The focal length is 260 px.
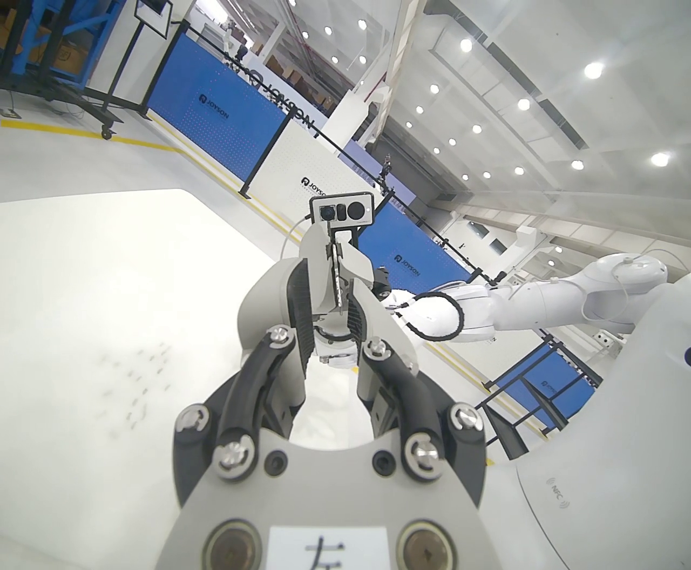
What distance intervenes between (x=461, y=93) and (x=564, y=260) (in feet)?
12.522

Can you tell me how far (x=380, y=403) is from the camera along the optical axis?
0.264 feet

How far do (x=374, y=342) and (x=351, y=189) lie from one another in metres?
3.084

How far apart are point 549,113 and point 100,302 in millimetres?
5529

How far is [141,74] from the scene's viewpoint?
8.306 ft

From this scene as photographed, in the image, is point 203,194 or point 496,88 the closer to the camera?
point 203,194

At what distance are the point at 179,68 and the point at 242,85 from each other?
0.747m

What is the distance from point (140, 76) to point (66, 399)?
3789 mm

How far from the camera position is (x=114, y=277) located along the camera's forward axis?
1.086 feet

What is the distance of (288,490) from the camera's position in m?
0.054

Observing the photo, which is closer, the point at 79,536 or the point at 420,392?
the point at 420,392

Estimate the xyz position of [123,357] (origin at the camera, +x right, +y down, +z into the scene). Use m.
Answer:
(-0.231, 0.079, 0.269)

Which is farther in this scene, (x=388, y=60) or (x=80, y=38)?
(x=388, y=60)

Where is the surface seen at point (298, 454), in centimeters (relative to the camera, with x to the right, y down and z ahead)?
(-0.9, 4.1, 6.1)

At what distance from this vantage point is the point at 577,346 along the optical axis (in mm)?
3866

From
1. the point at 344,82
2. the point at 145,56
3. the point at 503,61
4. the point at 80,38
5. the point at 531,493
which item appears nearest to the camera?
the point at 531,493

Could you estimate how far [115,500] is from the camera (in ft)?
0.610

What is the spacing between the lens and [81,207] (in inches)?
14.75

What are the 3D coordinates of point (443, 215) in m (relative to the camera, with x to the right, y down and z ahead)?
(2.593, -1.677, 6.165)

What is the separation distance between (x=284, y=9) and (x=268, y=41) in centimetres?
66.7

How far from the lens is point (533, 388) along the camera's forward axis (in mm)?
1723

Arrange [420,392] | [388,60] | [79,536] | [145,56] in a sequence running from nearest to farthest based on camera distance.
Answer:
[420,392], [79,536], [145,56], [388,60]

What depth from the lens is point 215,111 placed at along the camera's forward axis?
9.214 ft
